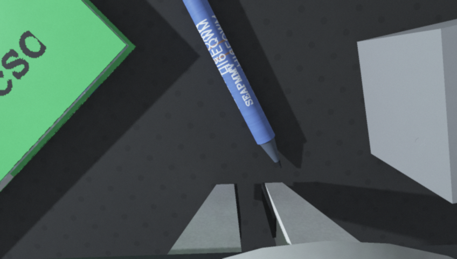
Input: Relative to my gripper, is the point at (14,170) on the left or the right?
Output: left
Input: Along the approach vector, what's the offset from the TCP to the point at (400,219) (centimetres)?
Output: 0.6 centimetres
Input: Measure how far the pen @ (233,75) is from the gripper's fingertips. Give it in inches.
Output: 1.9 inches
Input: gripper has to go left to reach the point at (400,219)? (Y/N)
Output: N
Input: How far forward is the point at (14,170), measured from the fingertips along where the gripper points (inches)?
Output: 0.3 inches
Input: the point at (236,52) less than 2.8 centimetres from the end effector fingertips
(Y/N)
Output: N
